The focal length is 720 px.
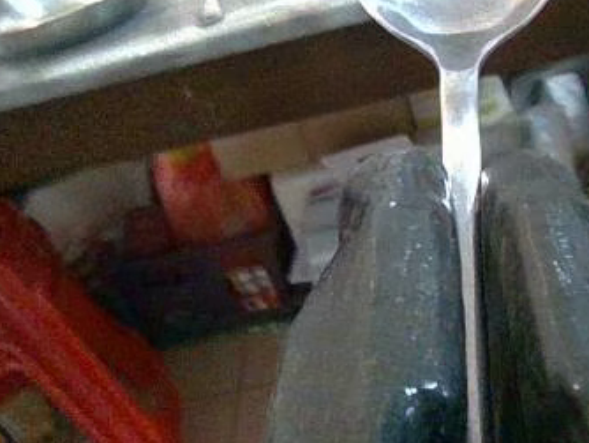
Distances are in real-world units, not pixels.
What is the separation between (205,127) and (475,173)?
449mm

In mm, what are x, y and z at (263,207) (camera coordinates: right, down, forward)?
(-48, -25, 1175)

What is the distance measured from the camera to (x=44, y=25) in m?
0.497

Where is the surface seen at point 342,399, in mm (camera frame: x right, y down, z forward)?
(4, 14, 58)

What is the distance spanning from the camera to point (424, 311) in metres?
0.064

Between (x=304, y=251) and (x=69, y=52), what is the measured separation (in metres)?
0.529

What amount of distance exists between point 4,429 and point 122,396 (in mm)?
370

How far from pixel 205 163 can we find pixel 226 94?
62.3 cm

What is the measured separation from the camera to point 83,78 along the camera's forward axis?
19.22 inches

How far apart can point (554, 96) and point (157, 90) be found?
0.711 metres

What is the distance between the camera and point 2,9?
23.27 inches

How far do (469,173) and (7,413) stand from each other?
4.004ft

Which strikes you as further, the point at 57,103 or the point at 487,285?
the point at 57,103

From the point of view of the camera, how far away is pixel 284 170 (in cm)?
108.3

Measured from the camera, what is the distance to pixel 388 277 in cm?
6.8

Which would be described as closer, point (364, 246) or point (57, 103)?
point (364, 246)

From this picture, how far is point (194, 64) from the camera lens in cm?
48.6

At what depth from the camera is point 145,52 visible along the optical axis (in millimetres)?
475

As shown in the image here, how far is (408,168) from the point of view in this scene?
93 millimetres

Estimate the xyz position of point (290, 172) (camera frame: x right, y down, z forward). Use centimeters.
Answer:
(-0.6, -7.6, 108.3)
